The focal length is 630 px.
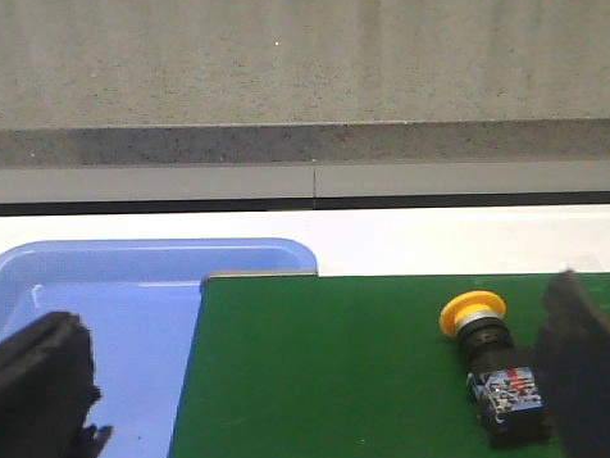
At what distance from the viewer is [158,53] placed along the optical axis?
682mm

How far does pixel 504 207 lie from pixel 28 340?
556 mm

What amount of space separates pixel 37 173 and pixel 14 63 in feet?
0.524

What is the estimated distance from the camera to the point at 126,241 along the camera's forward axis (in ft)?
1.707

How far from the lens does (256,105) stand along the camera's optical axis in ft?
1.896

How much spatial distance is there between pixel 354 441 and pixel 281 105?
33.6 cm

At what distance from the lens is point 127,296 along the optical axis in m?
0.514

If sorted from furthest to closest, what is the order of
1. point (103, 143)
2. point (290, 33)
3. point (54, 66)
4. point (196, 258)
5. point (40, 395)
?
1. point (290, 33)
2. point (54, 66)
3. point (103, 143)
4. point (196, 258)
5. point (40, 395)

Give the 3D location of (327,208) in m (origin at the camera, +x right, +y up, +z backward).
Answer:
(0.022, 0.020, -0.613)

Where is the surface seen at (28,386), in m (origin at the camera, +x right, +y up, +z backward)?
(-0.036, -0.020, -0.083)

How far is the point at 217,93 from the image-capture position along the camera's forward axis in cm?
60.2

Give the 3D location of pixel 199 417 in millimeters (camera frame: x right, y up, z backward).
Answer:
(-57, -101, -346)

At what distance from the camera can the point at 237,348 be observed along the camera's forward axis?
38.4cm

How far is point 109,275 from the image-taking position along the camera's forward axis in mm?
522

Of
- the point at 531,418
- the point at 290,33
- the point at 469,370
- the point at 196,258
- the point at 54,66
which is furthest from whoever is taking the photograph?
the point at 290,33

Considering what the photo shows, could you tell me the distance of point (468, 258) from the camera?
0.538 meters

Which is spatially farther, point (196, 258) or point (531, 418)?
point (196, 258)

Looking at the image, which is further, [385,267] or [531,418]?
[385,267]

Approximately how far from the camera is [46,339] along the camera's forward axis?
0.296 feet

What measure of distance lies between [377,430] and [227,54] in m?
0.466

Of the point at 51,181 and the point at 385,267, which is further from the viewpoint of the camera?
the point at 51,181

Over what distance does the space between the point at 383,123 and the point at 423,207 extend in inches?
4.09

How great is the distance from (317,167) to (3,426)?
1.675 feet
